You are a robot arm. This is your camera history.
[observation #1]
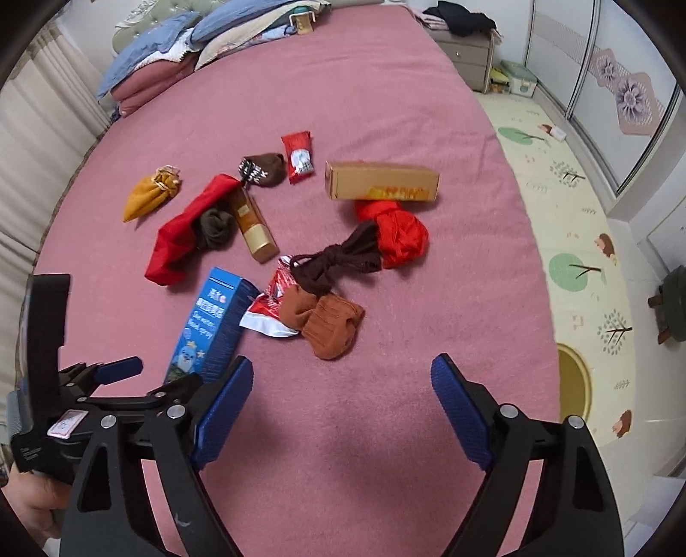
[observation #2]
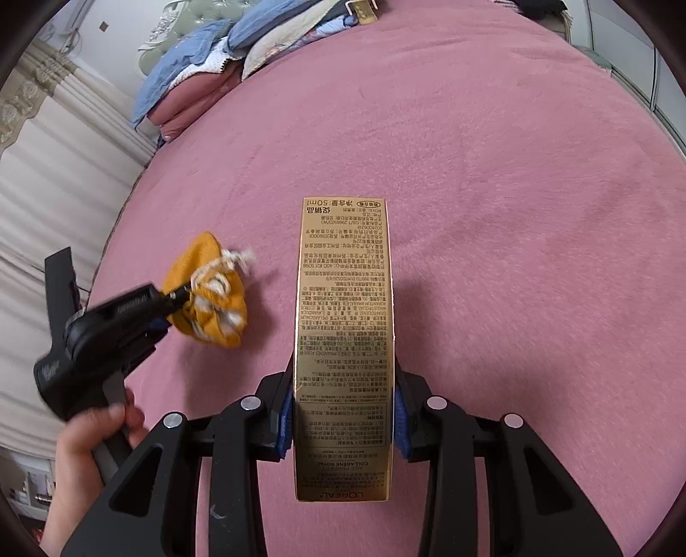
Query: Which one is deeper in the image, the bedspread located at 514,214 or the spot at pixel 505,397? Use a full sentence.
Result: Of the pair the spot at pixel 505,397 and the bedspread located at 514,214, the one farther out is the bedspread located at 514,214.
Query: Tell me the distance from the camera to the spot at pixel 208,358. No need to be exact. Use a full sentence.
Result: The spot at pixel 208,358 lies at roughly 27 cm from the camera.
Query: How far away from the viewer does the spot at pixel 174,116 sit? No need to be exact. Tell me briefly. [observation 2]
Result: The spot at pixel 174,116 sits 95 cm from the camera.
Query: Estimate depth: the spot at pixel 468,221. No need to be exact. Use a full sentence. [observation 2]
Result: The range from the camera to the spot at pixel 468,221 is 19 cm.
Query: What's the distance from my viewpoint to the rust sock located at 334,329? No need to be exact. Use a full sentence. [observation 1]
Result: In camera coordinates, the rust sock located at 334,329 has a depth of 23 cm.
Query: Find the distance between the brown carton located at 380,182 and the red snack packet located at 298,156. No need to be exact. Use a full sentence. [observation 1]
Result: The Euclidean distance from the brown carton located at 380,182 to the red snack packet located at 298,156 measures 15 cm.
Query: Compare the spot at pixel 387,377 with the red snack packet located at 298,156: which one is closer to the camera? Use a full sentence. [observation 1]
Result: Of the spot at pixel 387,377 and the red snack packet located at 298,156, the one in front from the camera's view is the spot at pixel 387,377.
